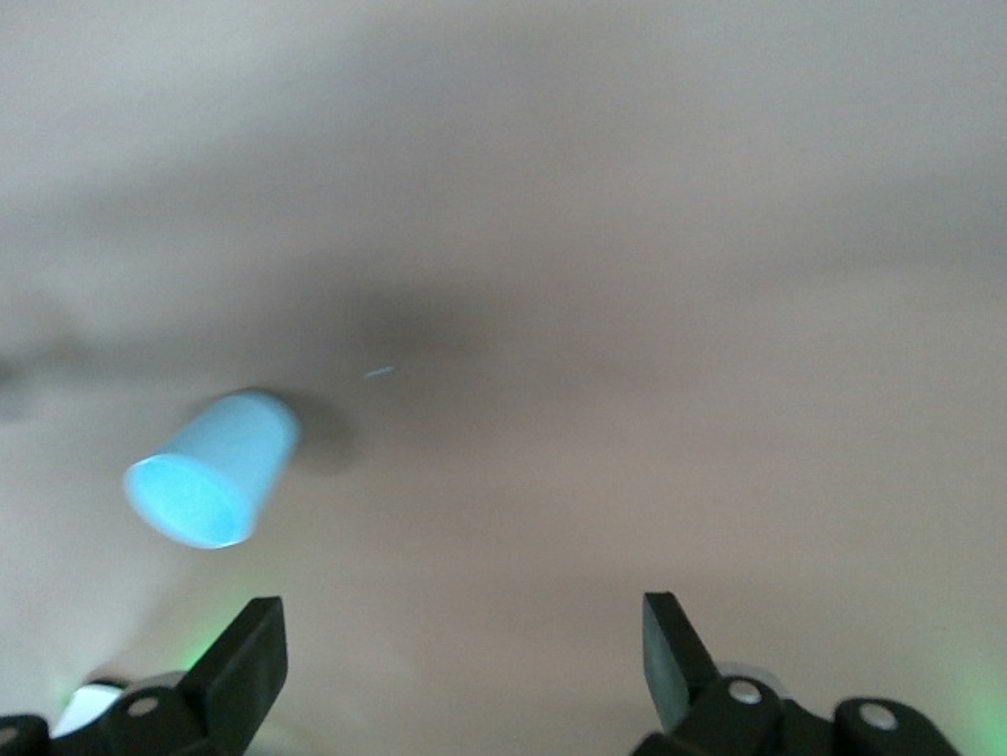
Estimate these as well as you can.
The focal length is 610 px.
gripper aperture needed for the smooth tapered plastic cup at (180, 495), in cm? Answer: around 7.6 cm
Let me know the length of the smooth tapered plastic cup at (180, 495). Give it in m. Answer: around 0.111 m
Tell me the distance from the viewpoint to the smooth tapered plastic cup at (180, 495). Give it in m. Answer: around 0.382 m
